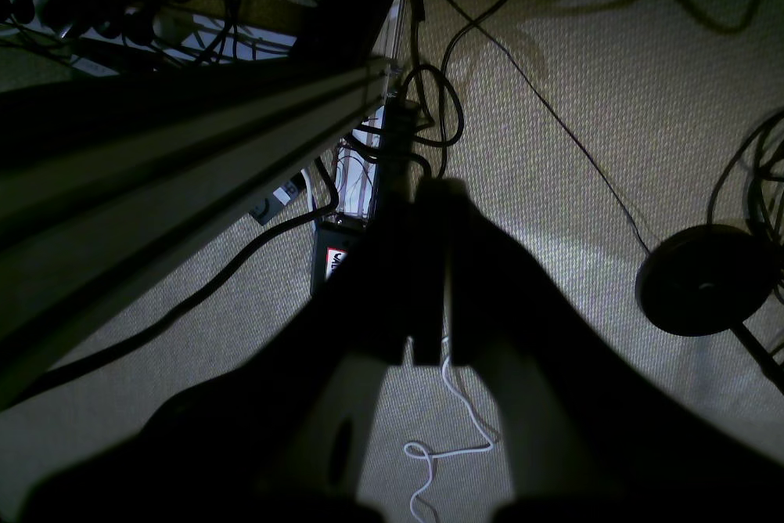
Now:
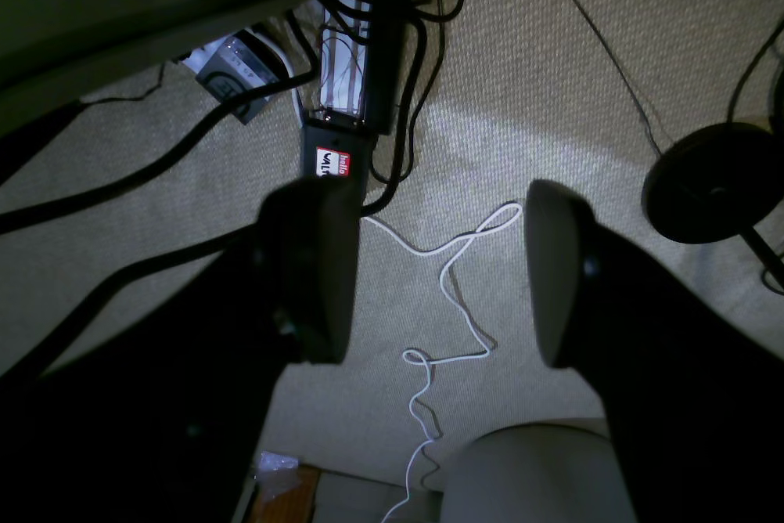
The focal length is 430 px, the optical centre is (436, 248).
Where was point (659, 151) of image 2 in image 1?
[648, 249]
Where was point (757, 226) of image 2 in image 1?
[747, 321]
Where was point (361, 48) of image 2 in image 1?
[371, 165]
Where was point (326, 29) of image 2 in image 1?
[342, 148]
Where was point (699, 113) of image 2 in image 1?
[681, 216]
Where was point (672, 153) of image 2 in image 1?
[659, 252]
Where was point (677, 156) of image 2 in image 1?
[665, 255]
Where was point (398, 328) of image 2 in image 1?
[400, 419]
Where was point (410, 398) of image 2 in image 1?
[411, 496]
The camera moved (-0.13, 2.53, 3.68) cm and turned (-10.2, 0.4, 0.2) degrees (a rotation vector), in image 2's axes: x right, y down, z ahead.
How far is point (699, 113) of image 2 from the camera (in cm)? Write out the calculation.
Match in image 1: (681, 216)
Lens distortion: small
With the camera's turn undone = (681, 216) rotated by (10.2, -0.4, -0.2) degrees = (684, 137)
Disparity in y = 137 − 113 = 24 px
Pixels from centre = 137 − 248 = -111 px
Depth = (focal length × move down − pixels from centre × move ahead) / disparity = (430 × 2.53 − (-111) × 3.68) / 24 = (1087.9 − (-408.48)) / 24 = 1496.38 / 24 = 62.3 cm
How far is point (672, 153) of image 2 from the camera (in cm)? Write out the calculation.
Match in image 1: (659, 252)
Lens distortion: small
With the camera's turn undone = (659, 252) rotated by (10.2, -0.4, -0.2) degrees = (658, 174)
Disparity in y = 174 − 153 = 21 px
Pixels from centre = 174 − 248 = -74 px
Depth = (focal length × move down − pixels from centre × move ahead) / disparity = (430 × 2.53 − (-74) × 3.68) / 21 = (1087.9 − (-272.32)) / 21 = 1360.22 / 21 = 64.8 cm
